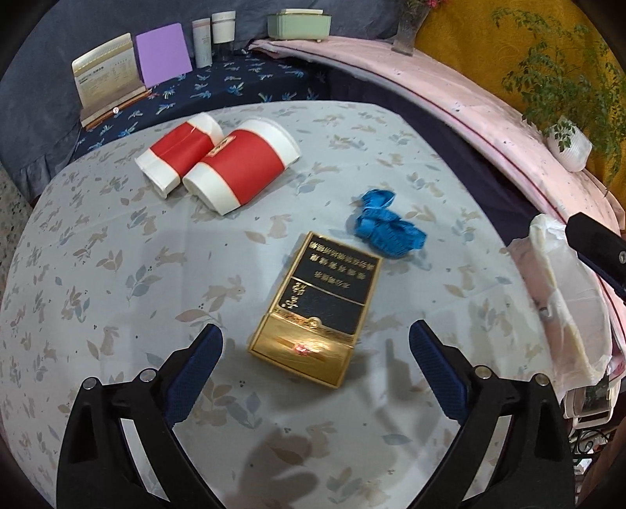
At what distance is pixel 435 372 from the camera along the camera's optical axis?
0.268 ft

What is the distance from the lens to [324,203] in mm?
203

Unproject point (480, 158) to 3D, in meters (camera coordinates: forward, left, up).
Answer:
(0.396, -0.357, 0.205)

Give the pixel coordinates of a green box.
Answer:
[299,26]

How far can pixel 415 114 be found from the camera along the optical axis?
0.47m

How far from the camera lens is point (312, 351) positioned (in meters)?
0.13

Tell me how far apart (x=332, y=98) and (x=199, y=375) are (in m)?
0.78

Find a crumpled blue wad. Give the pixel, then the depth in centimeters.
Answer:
(385, 227), 16.7 centimeters

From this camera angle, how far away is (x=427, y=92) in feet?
1.10

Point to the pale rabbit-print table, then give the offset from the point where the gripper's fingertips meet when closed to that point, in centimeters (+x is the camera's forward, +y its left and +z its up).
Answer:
(117, 274), offset (1.9, 16.2, 1.8)

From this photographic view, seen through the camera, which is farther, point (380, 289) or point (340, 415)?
point (380, 289)

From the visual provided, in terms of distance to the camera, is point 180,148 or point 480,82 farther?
point 480,82

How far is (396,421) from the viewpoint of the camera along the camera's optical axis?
11.7cm

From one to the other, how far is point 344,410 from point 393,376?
38 mm

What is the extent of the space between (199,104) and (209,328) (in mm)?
509

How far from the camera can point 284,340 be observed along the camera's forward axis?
128 millimetres

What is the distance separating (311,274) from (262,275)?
1.40 inches

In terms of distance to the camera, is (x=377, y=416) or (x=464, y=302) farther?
(x=464, y=302)

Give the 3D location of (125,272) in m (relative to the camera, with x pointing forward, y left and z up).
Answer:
(0.151, 0.153, -0.015)

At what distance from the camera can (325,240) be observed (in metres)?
0.17
